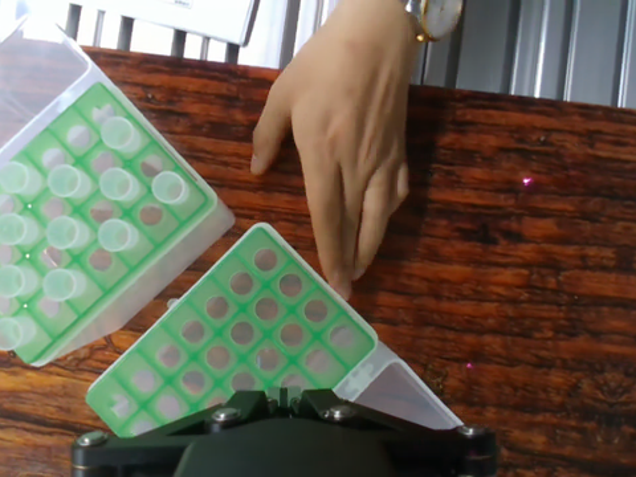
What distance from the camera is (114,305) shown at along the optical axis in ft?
1.01

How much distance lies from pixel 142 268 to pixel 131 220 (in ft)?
0.08

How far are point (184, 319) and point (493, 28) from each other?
0.31m

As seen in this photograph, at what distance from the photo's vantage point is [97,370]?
1.390ft

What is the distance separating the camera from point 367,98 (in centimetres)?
36.6

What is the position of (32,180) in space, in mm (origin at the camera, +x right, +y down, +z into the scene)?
(-138, -28, 285)

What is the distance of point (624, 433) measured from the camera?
42.8cm

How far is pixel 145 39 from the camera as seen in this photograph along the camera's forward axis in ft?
1.43

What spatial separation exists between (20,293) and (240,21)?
0.26m

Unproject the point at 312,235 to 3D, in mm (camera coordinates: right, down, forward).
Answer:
(-4, -2, 431)

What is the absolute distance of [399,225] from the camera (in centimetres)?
43.2

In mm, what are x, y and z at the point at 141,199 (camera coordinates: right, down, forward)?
(-86, -19, 287)

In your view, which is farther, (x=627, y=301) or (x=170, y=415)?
(x=627, y=301)

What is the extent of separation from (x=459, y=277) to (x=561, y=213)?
3.37 inches

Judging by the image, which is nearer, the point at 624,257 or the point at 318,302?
the point at 318,302

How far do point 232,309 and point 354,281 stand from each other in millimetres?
155

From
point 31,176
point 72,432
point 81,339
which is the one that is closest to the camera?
point 31,176

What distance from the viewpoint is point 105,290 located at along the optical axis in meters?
0.29

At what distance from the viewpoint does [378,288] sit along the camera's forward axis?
0.43 metres

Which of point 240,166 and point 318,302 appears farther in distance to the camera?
point 240,166

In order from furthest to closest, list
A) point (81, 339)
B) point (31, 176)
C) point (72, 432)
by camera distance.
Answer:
point (72, 432) → point (81, 339) → point (31, 176)

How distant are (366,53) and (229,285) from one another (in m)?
0.17

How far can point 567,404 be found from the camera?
428 mm
